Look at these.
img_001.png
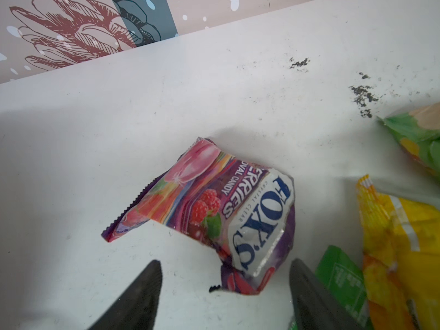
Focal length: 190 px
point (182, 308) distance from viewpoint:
15.9 centimeters.
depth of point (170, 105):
27.0 centimeters.
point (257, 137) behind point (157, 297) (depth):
12.5 centimeters.
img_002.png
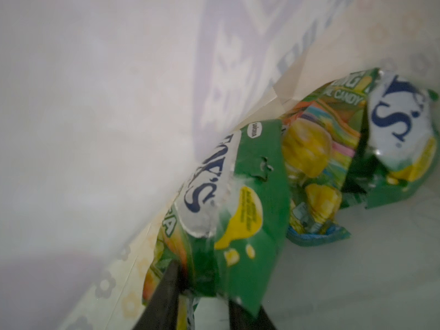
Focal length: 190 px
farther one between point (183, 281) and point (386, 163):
Point (386, 163).
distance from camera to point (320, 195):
13.5 centimeters.
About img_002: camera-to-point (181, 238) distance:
8.9 centimeters.
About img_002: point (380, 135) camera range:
13.3 centimeters.
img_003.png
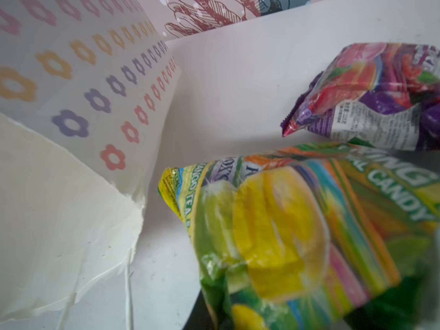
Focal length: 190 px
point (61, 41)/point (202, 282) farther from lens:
Point (61, 41).
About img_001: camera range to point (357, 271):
12.6 centimeters.
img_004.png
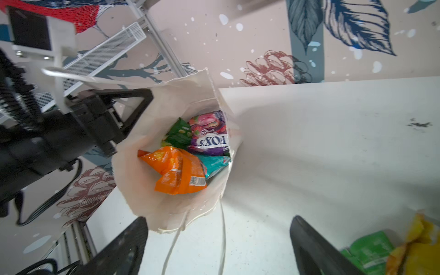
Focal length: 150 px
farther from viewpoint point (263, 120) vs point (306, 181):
Point (263, 120).
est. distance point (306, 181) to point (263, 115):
23.5 centimeters.
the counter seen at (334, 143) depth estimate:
34.6 centimeters.
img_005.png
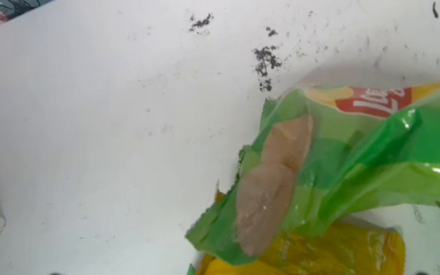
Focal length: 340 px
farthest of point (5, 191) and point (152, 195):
Point (5, 191).
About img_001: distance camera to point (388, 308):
9.9 centimeters.
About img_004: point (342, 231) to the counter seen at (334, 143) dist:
17.1 centimeters.
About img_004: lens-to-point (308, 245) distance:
7.7 centimeters.
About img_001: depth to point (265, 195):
12.7 centimeters.
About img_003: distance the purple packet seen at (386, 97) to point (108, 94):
17.7 centimeters.
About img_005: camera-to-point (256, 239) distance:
14.8 centimeters.
